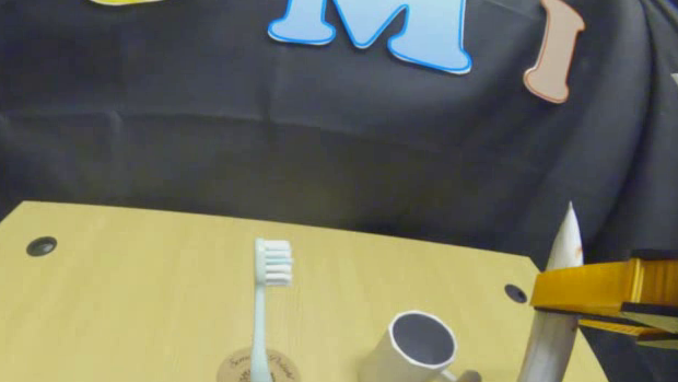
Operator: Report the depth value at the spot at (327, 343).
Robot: about 0.406 meters
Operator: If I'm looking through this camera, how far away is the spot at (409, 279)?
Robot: about 0.601 meters
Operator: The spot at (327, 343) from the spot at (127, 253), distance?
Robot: about 0.351 meters
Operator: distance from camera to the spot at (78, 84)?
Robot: about 0.564 meters
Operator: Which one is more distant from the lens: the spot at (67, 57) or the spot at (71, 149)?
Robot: the spot at (71, 149)
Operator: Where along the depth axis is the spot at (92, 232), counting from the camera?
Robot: about 0.491 meters
